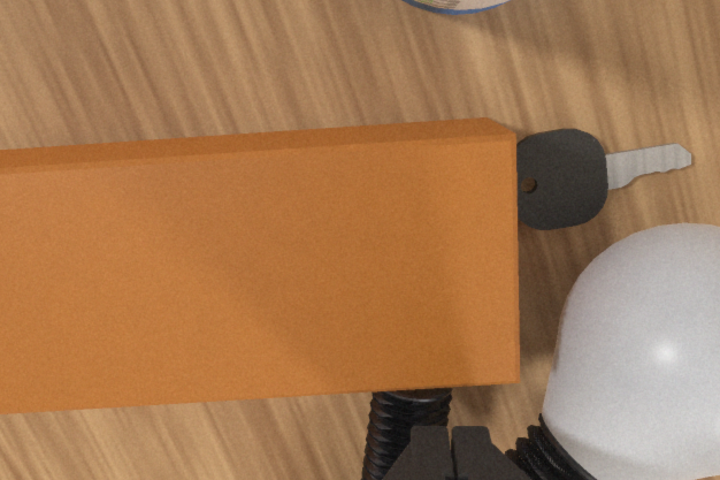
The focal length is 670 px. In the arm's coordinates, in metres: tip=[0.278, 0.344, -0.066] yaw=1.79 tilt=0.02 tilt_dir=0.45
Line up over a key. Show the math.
Key: pixel (580, 175)
Spot straight below the gripper: (440, 388)
Offset right in the image ≈ 0.033 m
Offset up in the image ≈ 0.050 m
Image right, in the arm's axes = (cos(yaw), sin(yaw)) = (cos(1.79), sin(1.79)) = (-0.217, 0.976)
Image up, in the arm's axes = (-sin(yaw), cos(yaw)) = (-0.976, -0.217)
Move = offset right * image right + offset up * image up = 0.033 * (-0.217, 0.976) + 0.050 * (-0.976, -0.217) = (-0.056, 0.021) m
Goal = tip + move = (0.278, 0.344) + (-0.056, 0.021) = (0.222, 0.365) m
Length of the move = sqrt((-0.056)^2 + 0.021^2) = 0.060 m
Lined up before the move (within 0.02 m)? 0.060 >= 0.02, so no
